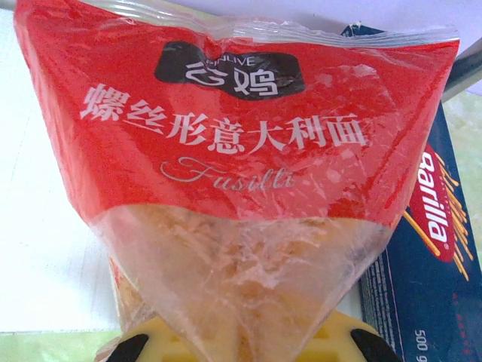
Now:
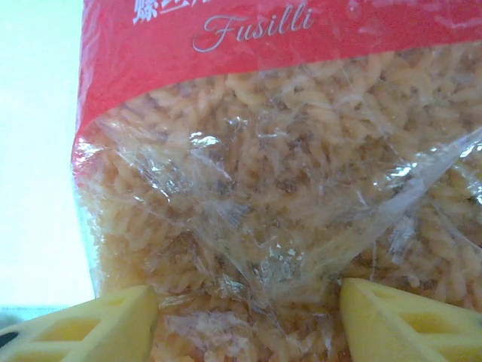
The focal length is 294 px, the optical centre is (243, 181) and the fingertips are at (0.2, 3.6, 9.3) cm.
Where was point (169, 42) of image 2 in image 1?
[136, 156]
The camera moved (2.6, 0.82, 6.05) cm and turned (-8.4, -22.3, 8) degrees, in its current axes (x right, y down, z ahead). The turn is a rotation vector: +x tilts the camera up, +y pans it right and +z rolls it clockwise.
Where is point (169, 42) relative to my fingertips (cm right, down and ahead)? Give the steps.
Same point in image 1: (136, 156)
Lens distortion: small
With the camera's turn undone = (136, 156) rotated by (8.4, 22.3, -8) degrees = (248, 121)
Shift in x = 248 - 169 = 79 px
Pixels from centre = 248 - 243 = 5 px
Depth = (focal length * move right - pixels from centre * move ahead) / shift = (294 * 2.6 - 5 * 6.05) / 79 = (764.4 - 30.25) / 79 = 734.15 / 79 = 9.3 cm
Right of the camera = (x - centre x) * depth / focal length = (169 - 243) * 9.3 / 294 = -2.3 cm
Down from the camera = (y - centre y) * depth / focal length = (42 - 181) * 9.3 / 294 = -4.4 cm
Offset = (right, down, depth) - fingertips = (-2.3, -4.4, 9.3) - (0.2, 3.6, 9.3) = (-2.5, -8.0, 0.0) cm
Would the fingertips close on that exact spot? no
